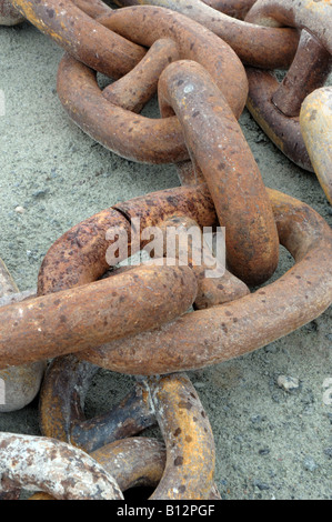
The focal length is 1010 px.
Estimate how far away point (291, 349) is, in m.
1.63
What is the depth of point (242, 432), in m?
1.51
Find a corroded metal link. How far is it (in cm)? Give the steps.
Location: (223, 168)
Edge pixels: (179, 61), (268, 277)
Span in the image = √((268 − 179)² + (277 − 61)²) = 234 px
Actual span ≈ 36.0 cm
Distance from the camera = focal length × actual span / span in the image = 1010 × 36.0 / 234 = 155.4 cm
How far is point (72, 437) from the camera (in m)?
1.46
